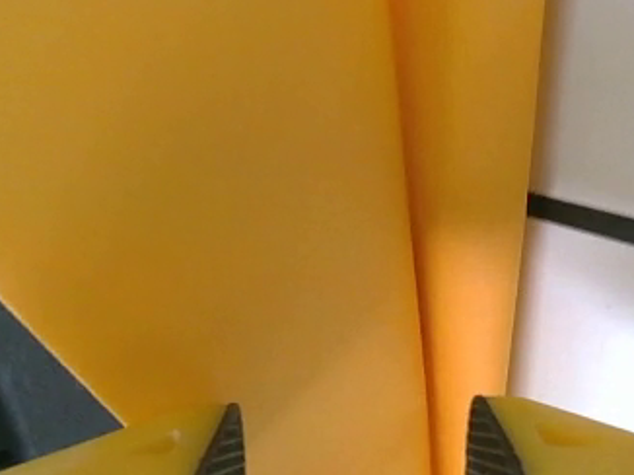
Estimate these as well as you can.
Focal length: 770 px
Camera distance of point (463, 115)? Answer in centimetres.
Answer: The depth is 10.4 centimetres.
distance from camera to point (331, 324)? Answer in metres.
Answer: 0.107 metres or so.
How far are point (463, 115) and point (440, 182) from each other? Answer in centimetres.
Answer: ~1.0 centimetres
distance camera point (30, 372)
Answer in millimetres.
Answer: Roughly 112 millimetres.
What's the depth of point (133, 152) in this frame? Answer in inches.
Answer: That's 3.4 inches.
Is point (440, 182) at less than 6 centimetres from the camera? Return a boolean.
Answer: false
